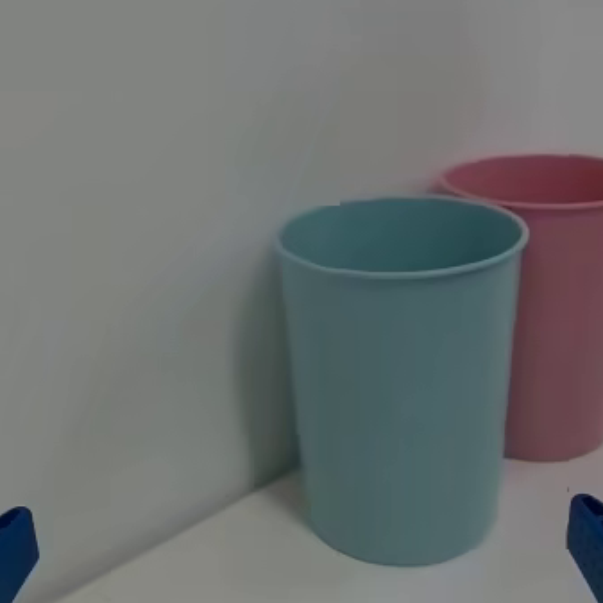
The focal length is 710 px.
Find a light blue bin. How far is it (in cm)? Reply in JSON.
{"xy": [401, 342], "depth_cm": 41.4}
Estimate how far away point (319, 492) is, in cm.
50.3
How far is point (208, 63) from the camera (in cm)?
44.7
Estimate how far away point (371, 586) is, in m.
0.471
